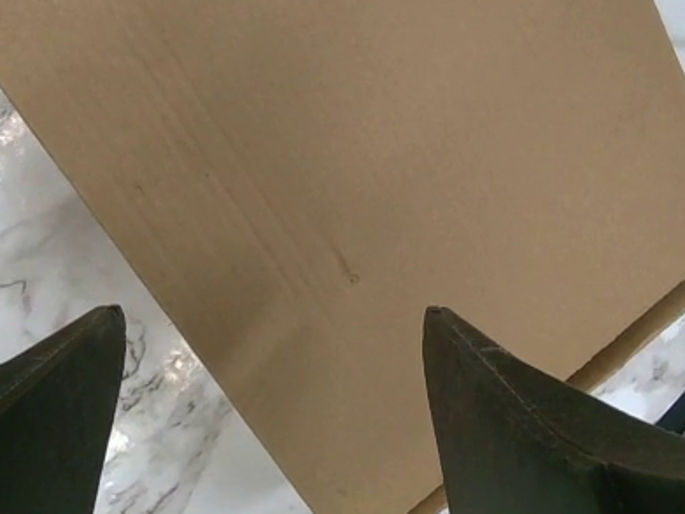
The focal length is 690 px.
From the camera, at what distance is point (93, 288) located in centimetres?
23.7

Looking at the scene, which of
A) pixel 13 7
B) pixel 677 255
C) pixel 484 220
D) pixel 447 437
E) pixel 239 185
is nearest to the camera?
pixel 447 437

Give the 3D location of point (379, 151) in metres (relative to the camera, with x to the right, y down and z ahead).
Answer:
(0.010, -0.030, 0.198)

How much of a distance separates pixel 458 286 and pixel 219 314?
0.074 metres

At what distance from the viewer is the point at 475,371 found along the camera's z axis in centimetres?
10.9

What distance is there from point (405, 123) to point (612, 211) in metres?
0.080

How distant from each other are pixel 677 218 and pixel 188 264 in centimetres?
16.6

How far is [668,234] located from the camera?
23.9 cm

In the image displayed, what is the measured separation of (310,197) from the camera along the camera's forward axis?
0.193 meters

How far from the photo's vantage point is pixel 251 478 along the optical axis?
0.887 feet

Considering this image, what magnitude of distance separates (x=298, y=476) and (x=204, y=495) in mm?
76

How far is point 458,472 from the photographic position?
12.2cm

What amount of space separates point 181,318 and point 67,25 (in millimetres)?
81

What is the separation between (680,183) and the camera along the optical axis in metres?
0.237

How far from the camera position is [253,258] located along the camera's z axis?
0.191m

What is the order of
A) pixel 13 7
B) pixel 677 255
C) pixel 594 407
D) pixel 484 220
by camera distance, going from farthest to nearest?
pixel 677 255 → pixel 484 220 → pixel 13 7 → pixel 594 407

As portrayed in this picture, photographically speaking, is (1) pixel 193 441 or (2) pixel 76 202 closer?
(2) pixel 76 202

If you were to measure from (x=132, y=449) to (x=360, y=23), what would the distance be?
17.1 centimetres

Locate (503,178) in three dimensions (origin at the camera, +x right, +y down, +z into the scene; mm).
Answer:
(49, -24, 213)

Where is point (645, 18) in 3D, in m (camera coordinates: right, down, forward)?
(0.096, -0.076, 0.221)

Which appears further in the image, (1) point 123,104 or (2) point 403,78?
(2) point 403,78

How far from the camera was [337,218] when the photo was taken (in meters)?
0.197

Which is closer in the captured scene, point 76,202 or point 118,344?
point 118,344
